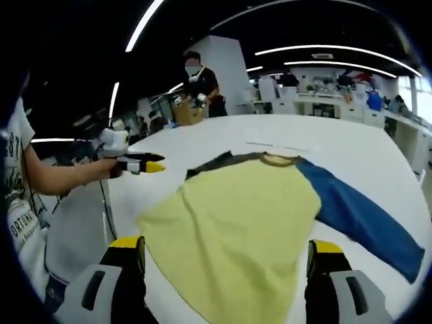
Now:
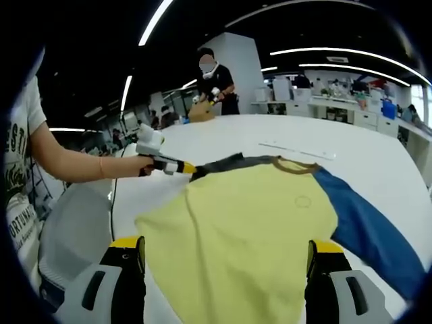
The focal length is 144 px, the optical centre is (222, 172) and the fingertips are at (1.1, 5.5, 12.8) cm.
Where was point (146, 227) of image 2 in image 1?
[147, 224]
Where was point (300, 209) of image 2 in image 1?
[287, 197]
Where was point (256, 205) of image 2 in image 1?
[247, 195]
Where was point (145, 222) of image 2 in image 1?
[146, 219]
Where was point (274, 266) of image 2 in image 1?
[269, 247]
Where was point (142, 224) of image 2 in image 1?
[143, 222]
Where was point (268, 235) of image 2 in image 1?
[260, 220]
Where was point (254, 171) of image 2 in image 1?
[243, 167]
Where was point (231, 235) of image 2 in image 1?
[228, 223]
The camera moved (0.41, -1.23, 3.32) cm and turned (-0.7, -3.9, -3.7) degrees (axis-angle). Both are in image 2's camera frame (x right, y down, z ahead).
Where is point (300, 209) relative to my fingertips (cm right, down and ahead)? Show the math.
Match in image 1: (287, 197)
Lens distortion: too large to triangulate
Depth by eye ≈ 21.3 cm
Right of the camera ≈ 13.1 cm
Down from the camera ≈ 6.2 cm
From the fingertips = (right, down, depth) − fingertips = (13.1, 6.2, 21.3) − (1.1, 5.5, 12.8) = (12.0, 0.7, 8.5) cm
Between the fingers? no
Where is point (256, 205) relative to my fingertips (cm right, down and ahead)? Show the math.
Match in image 1: (247, 195)
Lens distortion: small
Corrected for the turn = (247, 195) rotated by (0.7, 3.9, 3.7) degrees = (256, 195)
Shift in y = 195 − 205 = -10 px
Pixels from centre = 195 − 172 = 23 px
Depth = (focal length × move down − pixels from centre × move ahead) / shift = (144 × (-1.23) − 23 × 3.32) / (-10) = (-177.12 − 76.36) / (-10) = -253.48 / (-10) = 25.3 cm
Right of the camera ≈ 6.3 cm
Down from the camera ≈ 6.0 cm
From the fingertips = (right, down, depth) − fingertips = (6.3, 6.0, 25.3) − (1.1, 5.5, 12.8) = (5.2, 0.5, 12.5) cm
Between the fingers? no
